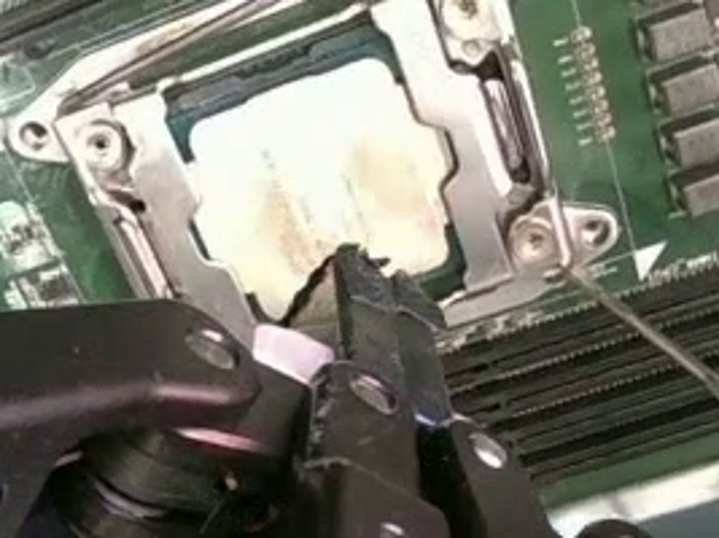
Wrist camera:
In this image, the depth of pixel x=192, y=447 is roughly 10.6cm.
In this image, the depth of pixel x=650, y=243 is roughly 21.7cm.
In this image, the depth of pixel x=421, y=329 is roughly 15.4cm.
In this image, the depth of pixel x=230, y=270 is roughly 20.6cm.
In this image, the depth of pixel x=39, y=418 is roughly 8.9cm.
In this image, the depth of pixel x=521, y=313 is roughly 22.2cm.
